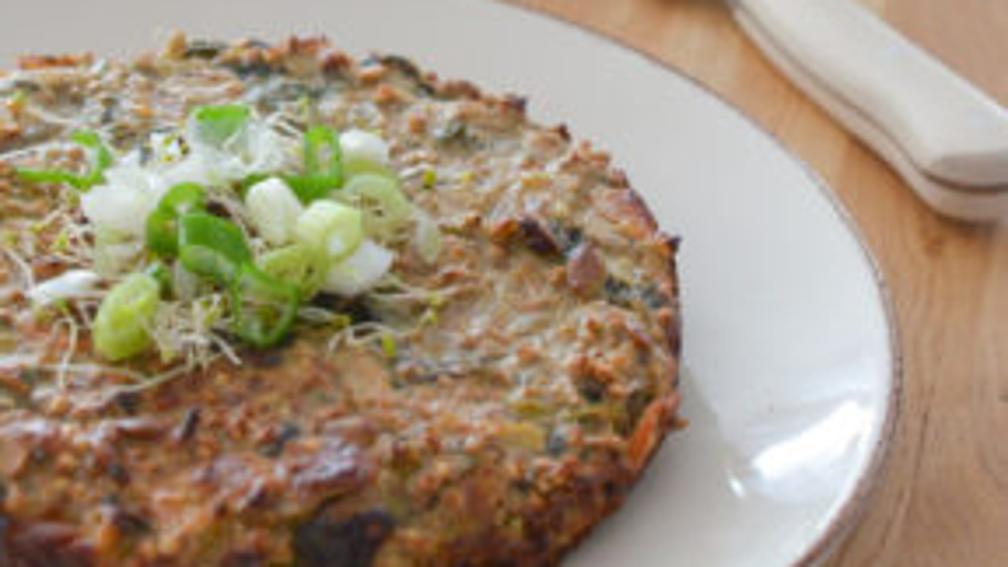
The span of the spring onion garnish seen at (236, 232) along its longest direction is 7.0 cm.
